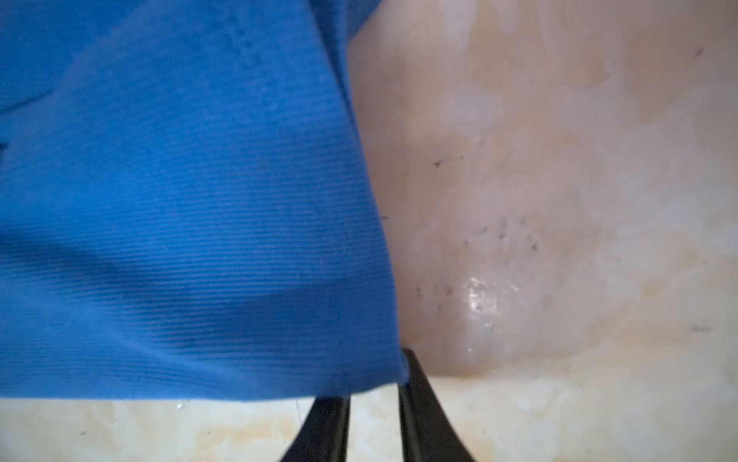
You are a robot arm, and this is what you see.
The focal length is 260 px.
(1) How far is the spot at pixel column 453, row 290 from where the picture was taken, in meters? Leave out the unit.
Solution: 0.09
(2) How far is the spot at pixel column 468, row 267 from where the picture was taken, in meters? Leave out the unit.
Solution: 0.09
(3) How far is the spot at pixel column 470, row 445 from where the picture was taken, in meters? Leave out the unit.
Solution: 0.10
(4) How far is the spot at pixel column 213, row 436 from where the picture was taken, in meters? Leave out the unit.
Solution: 0.11
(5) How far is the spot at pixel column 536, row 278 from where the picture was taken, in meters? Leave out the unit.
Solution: 0.08
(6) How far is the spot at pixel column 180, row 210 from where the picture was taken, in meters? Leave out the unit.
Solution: 0.08
